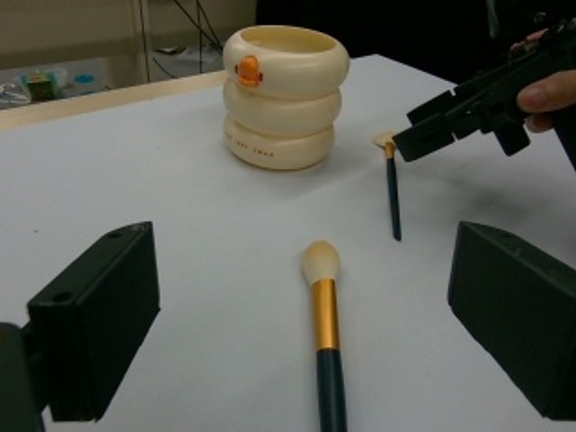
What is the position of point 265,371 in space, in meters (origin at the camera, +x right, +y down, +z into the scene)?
(-0.012, 0.079, 0.197)

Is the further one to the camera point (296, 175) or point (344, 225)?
point (296, 175)

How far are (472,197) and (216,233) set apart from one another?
0.225 m

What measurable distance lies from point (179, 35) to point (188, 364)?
168.8cm

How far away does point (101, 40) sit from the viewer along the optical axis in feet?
4.824

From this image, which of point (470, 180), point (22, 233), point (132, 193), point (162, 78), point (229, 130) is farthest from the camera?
point (162, 78)

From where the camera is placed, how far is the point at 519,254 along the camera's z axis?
82 millimetres

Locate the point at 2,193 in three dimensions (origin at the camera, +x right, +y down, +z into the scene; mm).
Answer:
(-212, -17, 280)

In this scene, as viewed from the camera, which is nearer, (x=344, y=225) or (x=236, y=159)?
(x=344, y=225)

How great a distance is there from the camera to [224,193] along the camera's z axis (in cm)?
31.1

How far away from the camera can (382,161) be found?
0.380 meters

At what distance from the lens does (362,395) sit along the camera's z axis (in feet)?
0.635

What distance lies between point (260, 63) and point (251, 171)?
9.2 cm

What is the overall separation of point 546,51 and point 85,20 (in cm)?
158.6

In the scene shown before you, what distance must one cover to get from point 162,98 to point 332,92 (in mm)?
220

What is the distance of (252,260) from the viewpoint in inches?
10.15

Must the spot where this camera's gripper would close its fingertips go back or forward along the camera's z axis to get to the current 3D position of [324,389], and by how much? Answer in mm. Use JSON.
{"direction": "forward", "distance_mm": 71}

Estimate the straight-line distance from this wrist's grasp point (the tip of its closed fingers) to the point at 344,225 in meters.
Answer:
0.186

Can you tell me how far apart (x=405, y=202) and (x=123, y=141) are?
260 millimetres

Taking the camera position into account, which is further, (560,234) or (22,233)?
(560,234)

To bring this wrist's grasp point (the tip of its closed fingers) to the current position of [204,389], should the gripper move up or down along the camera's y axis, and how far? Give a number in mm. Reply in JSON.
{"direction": "down", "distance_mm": 76}

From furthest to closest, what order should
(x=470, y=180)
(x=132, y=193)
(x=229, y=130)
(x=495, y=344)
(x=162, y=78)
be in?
(x=162, y=78) > (x=470, y=180) > (x=229, y=130) > (x=132, y=193) > (x=495, y=344)

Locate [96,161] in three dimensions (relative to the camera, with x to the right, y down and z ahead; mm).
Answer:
(-164, -47, 327)

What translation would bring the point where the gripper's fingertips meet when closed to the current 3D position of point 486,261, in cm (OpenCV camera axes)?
(3.9, 0.3, -2.5)

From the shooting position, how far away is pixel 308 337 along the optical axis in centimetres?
21.6

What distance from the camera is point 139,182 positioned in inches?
12.19

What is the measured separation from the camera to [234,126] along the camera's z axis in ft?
1.090
